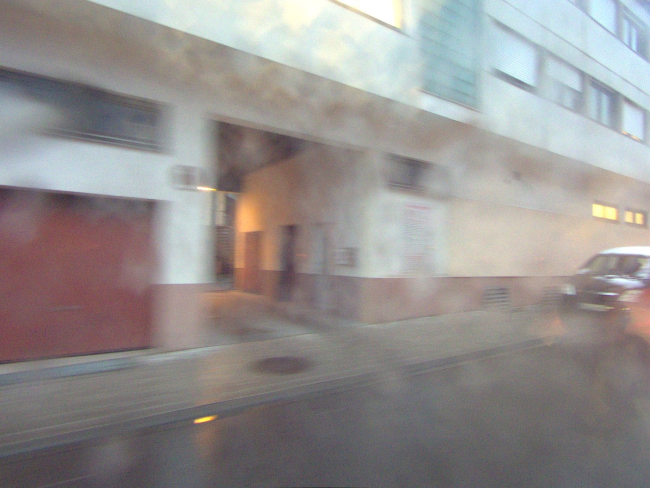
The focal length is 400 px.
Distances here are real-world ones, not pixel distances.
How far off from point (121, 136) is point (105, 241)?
145cm

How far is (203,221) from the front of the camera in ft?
20.3

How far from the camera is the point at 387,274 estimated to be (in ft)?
27.5

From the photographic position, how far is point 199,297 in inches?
241

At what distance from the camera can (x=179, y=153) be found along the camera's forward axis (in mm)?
6009

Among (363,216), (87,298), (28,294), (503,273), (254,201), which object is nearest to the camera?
(28,294)

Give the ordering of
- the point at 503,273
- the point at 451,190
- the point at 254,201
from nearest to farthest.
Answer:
the point at 451,190
the point at 503,273
the point at 254,201

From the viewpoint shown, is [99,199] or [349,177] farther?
[349,177]

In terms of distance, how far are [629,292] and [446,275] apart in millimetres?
3530

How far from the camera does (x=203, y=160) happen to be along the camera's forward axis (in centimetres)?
620

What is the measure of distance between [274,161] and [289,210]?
5.77 ft

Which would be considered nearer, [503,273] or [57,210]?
[57,210]

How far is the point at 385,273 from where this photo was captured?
8.43 meters

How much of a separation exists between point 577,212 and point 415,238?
7.64m

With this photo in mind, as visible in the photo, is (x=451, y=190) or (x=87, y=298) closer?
(x=87, y=298)

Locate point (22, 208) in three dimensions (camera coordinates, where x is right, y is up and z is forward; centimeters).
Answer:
(-386, 44, 512)

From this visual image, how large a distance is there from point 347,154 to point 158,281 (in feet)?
15.8

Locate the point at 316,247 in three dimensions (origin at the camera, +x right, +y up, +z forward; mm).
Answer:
(-213, -85, 10122)

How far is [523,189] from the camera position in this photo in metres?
11.4

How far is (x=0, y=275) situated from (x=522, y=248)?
37.6 ft

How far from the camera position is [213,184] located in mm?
13258

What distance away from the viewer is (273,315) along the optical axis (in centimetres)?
876

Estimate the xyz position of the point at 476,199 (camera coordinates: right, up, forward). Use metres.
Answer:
(3.83, 1.07, 10.13)
